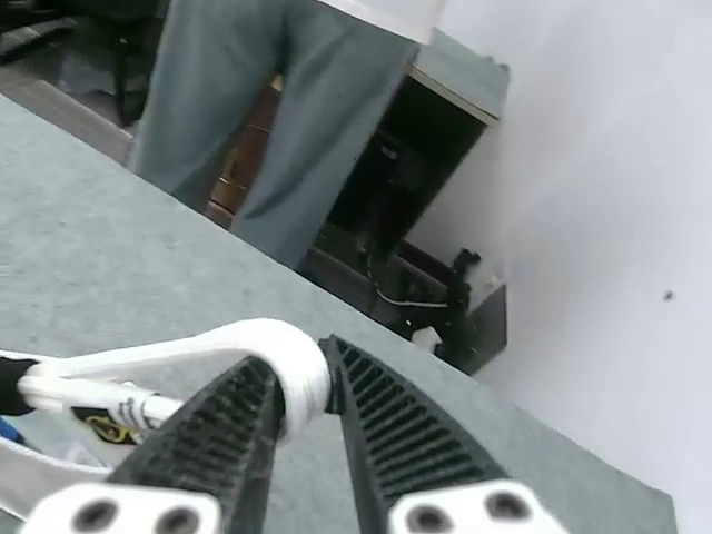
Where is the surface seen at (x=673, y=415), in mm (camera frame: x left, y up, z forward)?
(-466, -222, 726)

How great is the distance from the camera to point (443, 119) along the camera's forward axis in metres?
1.456

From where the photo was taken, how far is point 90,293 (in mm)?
462

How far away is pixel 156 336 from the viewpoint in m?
0.461

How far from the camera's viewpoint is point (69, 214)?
510 millimetres

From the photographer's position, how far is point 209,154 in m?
0.972

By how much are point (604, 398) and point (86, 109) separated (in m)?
1.652

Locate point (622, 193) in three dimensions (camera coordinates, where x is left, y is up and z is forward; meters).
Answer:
(-0.614, 0.152, 1.138)

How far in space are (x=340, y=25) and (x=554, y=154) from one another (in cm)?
92.2

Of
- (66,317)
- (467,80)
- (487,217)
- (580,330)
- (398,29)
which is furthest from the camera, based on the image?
(487,217)

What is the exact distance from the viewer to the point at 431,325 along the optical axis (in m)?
1.613

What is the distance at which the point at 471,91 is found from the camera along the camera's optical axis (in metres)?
1.364

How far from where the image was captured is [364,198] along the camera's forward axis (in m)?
1.690

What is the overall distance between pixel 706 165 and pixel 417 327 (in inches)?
35.28

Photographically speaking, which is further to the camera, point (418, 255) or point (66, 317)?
point (418, 255)

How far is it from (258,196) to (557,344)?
71.1cm

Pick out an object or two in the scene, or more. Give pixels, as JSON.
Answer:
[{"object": "strap", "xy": [213, 344]}, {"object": "small yellow-and-dark tag", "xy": [112, 417]}]

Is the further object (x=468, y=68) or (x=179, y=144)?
(x=468, y=68)
